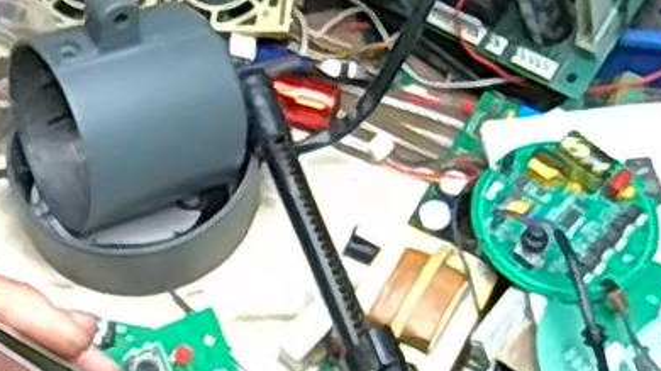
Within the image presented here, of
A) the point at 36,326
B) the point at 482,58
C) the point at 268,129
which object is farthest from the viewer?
the point at 482,58

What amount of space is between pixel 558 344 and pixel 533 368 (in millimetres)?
13

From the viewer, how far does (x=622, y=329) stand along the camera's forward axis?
410 mm

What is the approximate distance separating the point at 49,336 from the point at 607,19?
289 mm

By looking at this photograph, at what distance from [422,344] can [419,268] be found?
3.2 cm

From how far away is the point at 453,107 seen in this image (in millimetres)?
532

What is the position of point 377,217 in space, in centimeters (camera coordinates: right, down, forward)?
(2.1, 1.5, 49.2)

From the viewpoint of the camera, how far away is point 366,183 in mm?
497

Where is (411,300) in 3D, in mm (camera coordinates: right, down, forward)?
(32, 45, 428)

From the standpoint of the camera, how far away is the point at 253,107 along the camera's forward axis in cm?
44.7

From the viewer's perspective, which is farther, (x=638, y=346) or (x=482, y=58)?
(x=482, y=58)

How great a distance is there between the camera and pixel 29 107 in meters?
0.447

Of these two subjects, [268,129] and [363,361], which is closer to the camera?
[363,361]

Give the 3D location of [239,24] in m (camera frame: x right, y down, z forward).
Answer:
(-0.041, -0.073, 0.486)

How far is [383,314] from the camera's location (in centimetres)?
42.3

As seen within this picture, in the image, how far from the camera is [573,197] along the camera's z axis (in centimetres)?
43.7

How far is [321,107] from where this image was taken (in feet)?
1.672

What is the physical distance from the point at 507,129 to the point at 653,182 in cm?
6.2

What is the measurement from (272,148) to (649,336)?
16.4 cm

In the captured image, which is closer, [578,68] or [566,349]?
[566,349]

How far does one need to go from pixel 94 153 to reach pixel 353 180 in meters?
0.133

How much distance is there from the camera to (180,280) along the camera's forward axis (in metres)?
0.469

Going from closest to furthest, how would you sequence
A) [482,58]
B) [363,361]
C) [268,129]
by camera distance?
[363,361]
[268,129]
[482,58]
